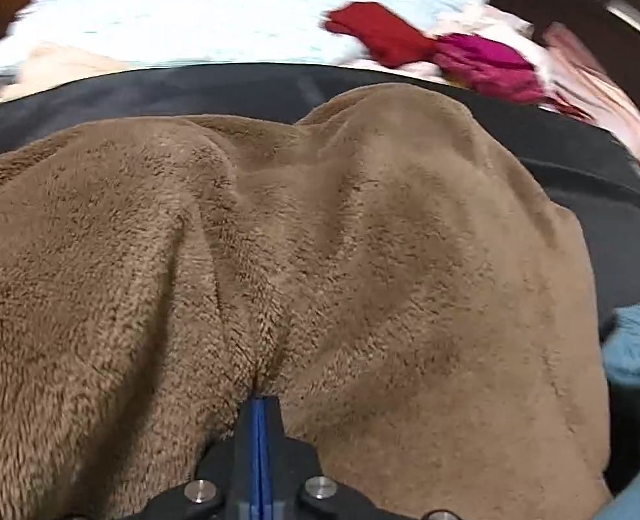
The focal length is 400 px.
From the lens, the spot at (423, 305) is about 115 millimeters away.
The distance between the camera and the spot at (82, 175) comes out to 110 millimeters.
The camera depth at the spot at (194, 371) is 94 millimeters.
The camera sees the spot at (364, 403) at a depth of 102 millimeters.
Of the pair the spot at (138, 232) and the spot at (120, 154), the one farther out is the spot at (120, 154).
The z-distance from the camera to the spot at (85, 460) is 65 millimeters.
